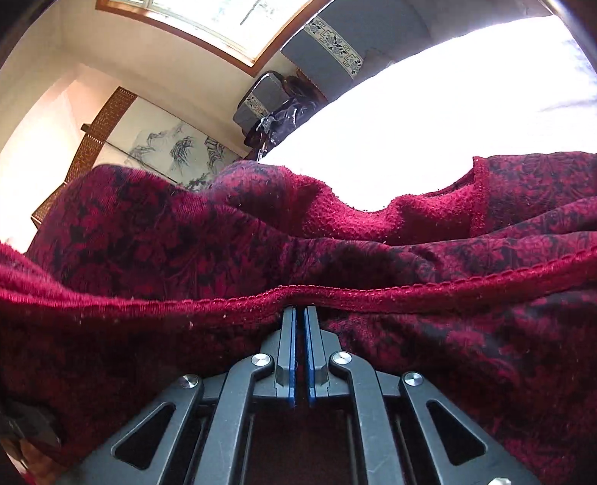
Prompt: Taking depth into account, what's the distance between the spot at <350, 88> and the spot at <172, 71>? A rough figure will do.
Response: Approx. 142 centimetres.

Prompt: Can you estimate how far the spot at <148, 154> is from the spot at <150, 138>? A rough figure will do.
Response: Approx. 15 centimetres.

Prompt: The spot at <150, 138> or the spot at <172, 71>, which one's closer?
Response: The spot at <172, 71>.

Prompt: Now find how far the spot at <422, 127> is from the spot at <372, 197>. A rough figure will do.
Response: Approx. 9 centimetres.

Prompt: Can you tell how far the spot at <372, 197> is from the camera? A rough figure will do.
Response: Approx. 21 centimetres.

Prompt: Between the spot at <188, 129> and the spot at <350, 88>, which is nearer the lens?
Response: The spot at <350, 88>.

